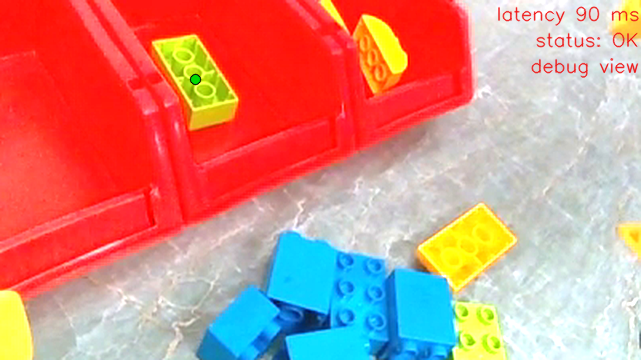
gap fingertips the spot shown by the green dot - 31cm
